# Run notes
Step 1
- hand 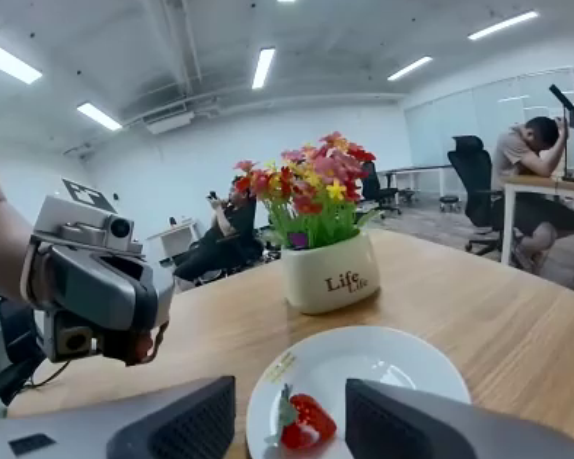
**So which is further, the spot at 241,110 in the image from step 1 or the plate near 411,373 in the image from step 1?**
The spot at 241,110 in the image from step 1.

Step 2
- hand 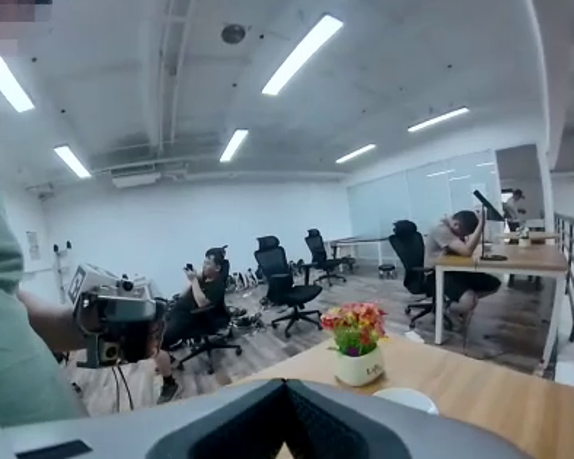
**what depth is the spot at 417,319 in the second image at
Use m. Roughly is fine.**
2.0 metres.

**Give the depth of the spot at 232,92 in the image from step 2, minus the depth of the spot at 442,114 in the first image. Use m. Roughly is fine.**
-0.9 metres.

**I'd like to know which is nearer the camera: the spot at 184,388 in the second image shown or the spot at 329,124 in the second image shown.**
The spot at 184,388 in the second image shown.

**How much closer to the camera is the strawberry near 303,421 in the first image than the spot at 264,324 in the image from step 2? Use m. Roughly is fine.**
2.5 metres.

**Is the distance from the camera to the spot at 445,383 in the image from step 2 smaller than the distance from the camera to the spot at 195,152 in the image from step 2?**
Yes.

